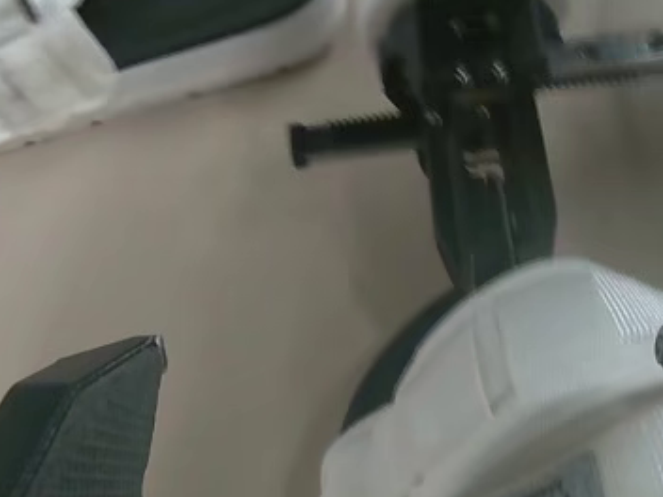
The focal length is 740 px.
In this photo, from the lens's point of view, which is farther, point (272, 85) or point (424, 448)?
point (272, 85)

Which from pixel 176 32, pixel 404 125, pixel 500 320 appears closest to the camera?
pixel 500 320

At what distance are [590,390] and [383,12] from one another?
0.139m

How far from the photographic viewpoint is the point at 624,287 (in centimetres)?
13.9

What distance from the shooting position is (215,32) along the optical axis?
342 millimetres

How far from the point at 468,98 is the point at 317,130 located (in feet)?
0.170

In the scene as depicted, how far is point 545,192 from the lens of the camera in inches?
8.01

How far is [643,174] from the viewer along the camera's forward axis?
27.0 centimetres

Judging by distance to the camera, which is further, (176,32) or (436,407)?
(176,32)

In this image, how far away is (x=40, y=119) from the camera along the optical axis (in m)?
0.341

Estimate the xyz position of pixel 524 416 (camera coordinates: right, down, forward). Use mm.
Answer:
(34, 30, 128)

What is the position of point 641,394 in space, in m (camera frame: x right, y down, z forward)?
(0.051, 0.024, 0.120)

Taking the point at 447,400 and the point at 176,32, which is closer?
the point at 447,400

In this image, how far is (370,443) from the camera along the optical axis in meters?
0.170

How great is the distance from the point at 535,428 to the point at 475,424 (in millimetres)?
12

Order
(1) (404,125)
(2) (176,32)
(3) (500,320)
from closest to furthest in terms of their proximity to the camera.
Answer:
(3) (500,320), (1) (404,125), (2) (176,32)

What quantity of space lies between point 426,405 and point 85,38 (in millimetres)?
244

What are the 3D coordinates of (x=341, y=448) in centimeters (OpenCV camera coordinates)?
(0.3, 4.9, 17.9)

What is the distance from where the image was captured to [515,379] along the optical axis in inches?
5.25

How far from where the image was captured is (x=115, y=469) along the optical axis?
0.082 meters

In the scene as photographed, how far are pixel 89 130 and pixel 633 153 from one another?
0.794 feet

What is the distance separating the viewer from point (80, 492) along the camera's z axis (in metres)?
0.072
